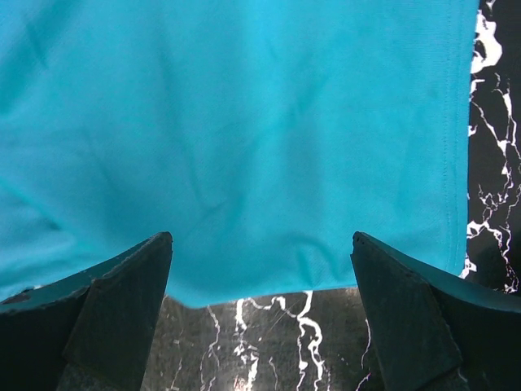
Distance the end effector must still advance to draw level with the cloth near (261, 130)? 9.1 cm
